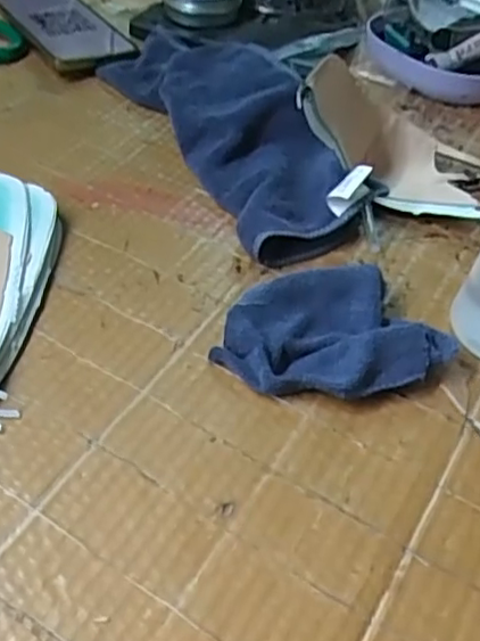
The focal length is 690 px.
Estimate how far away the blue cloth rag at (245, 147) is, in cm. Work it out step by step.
Edge pixels: (157, 28), (340, 244)
True size ≈ 20.0 cm
Size in pixels = √((340 − 157)² + (244 − 28)²) = 283 px
Distance from the camera = focal length × true size / size in pixels = 690 × 20.0 / 283 = 48.8 cm
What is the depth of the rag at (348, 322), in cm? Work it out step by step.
Edge pixels: (210, 350), (458, 349)
True size ≈ 13.2 cm
Size in pixels = √((458 − 210)² + (350 − 349)²) = 248 px
Distance from the camera = focal length × true size / size in pixels = 690 × 13.2 / 248 = 36.7 cm
